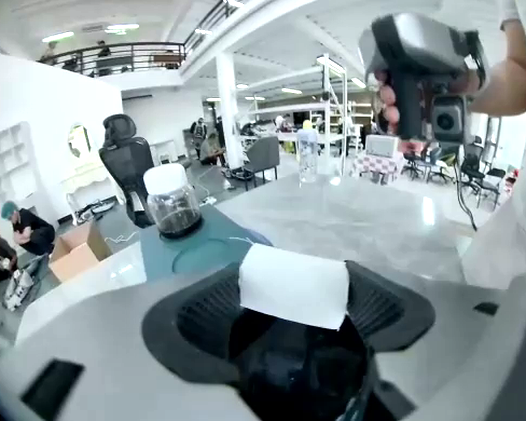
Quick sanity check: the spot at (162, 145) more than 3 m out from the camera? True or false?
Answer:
True
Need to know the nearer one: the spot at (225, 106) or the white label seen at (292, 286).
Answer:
The white label seen at (292, 286)
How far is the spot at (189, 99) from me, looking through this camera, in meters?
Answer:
4.25 m
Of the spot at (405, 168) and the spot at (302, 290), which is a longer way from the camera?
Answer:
The spot at (405, 168)
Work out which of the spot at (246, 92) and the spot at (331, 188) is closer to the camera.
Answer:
The spot at (331, 188)
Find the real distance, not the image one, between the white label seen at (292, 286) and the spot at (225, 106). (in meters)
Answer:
3.26 m
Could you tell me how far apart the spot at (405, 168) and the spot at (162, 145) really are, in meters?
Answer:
6.76 m
